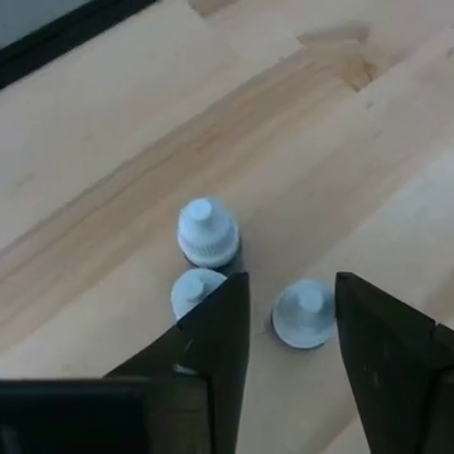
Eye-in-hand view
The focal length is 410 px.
Query: Suppose a coordinate system puts the small bottle seen at (208, 237) at a lower x than the white cap seen at (304, 320). Toward which image side, left or right, does x increase?
Result: right
Query: If the small bottle seen at (208, 237) had been mistakenly moved to exactly where the white cap seen at (304, 320) is, which way would it need to go back in the image, right or left?
Result: left
Query: Trimming the image from the bottom edge upward, which of the white cap seen at (304, 320) or the small bottle seen at (208, 237) stays visible longer?
Result: the small bottle
